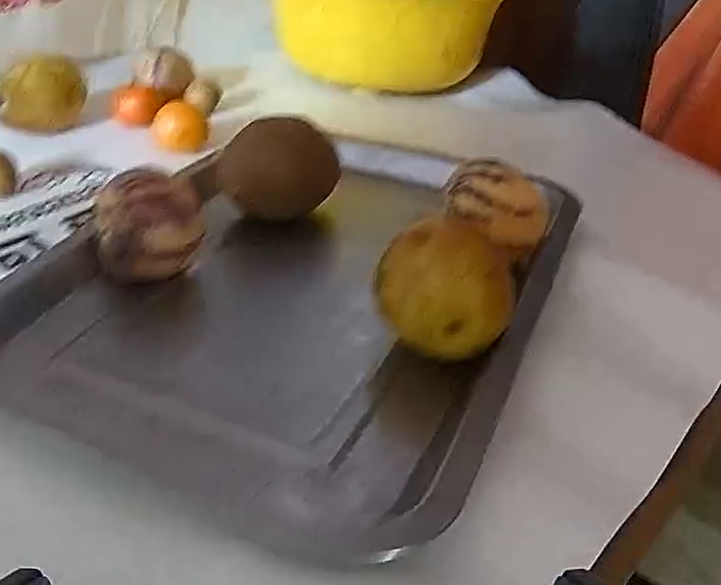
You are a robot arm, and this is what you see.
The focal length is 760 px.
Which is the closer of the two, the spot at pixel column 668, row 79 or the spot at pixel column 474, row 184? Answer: Out of the spot at pixel column 668, row 79 and the spot at pixel column 474, row 184, closest to the camera is the spot at pixel column 474, row 184.
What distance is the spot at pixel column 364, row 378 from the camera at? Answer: The distance between the camera and the spot at pixel column 364, row 378 comes out to 11.3 inches.
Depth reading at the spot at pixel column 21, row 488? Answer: The depth at the spot at pixel column 21, row 488 is 8.7 inches.
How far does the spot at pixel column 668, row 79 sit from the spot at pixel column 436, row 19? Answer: The straight-line distance between the spot at pixel column 436, row 19 and the spot at pixel column 668, row 79 is 15.8 inches.
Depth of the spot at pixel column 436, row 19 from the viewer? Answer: In this image, the depth of the spot at pixel column 436, row 19 is roughly 21.7 inches.
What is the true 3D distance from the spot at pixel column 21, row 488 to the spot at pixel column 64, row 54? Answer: From the spot at pixel column 21, row 488 to the spot at pixel column 64, row 54 it is 16.3 inches.
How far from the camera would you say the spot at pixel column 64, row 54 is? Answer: The distance from the camera to the spot at pixel column 64, row 54 is 20.9 inches.
